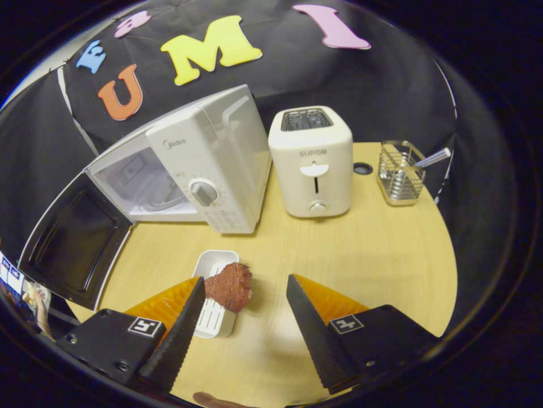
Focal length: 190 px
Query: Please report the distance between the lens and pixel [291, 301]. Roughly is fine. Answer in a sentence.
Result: Pixel [291, 301] is at a depth of 127 millimetres.
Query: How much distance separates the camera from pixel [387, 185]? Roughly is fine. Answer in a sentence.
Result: The distance between the lens and pixel [387, 185] is 349 millimetres.
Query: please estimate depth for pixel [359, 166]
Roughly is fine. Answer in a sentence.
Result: The distance from the camera to pixel [359, 166] is 467 millimetres.
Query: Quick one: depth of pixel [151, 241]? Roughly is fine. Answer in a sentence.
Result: Judging by eye, pixel [151, 241] is 367 millimetres from the camera.
